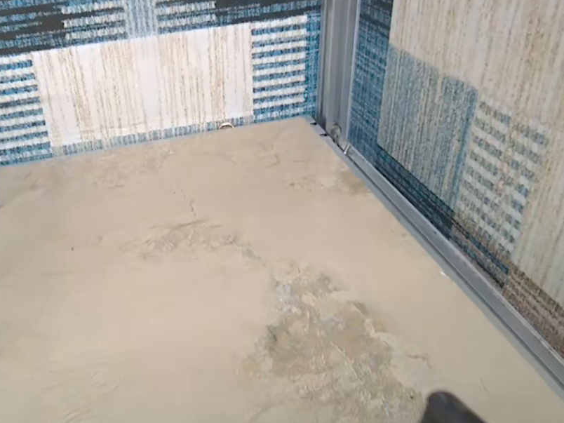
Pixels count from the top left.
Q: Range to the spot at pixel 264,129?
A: about 55.7 cm
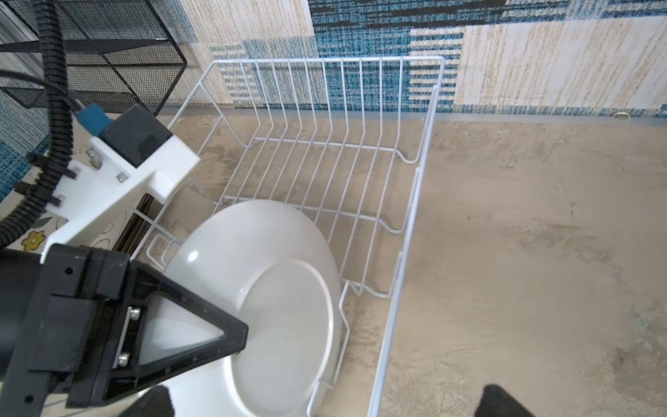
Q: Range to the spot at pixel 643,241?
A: about 33.6 cm
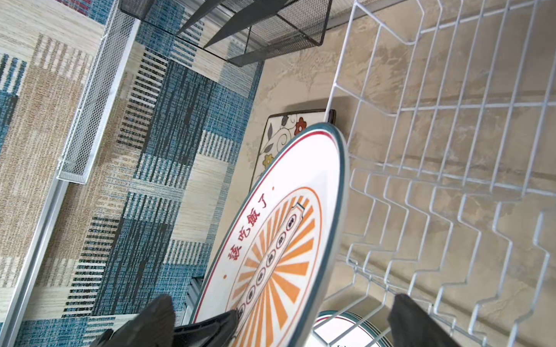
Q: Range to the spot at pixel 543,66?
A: about 27.0 cm
